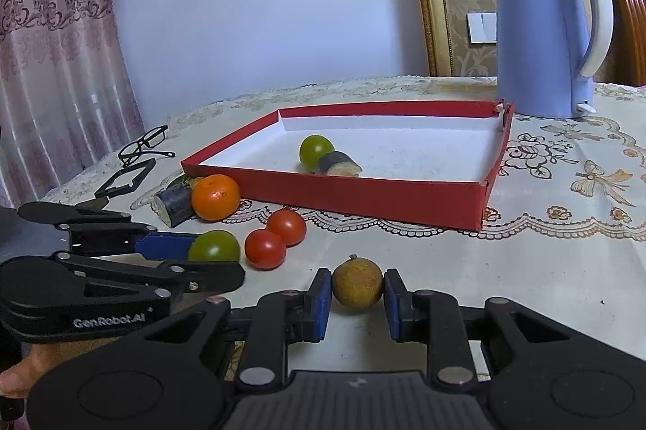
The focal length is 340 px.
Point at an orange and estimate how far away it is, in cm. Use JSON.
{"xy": [215, 197], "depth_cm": 27.2}
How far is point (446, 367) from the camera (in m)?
0.059
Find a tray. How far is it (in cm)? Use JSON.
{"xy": [383, 198], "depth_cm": 22.8}
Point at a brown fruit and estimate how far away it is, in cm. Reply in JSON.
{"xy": [357, 282], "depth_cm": 13.1}
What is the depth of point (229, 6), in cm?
99.7
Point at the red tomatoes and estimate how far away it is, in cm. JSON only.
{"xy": [275, 237], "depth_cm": 21.3}
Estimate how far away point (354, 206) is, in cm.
24.5
